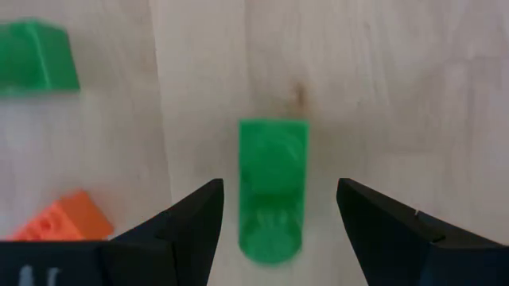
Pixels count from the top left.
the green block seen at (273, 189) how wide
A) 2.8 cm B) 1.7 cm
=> A) 2.8 cm
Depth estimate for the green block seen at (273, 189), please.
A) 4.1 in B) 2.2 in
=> A) 4.1 in
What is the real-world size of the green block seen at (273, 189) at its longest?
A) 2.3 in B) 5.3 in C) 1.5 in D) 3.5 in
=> A) 2.3 in
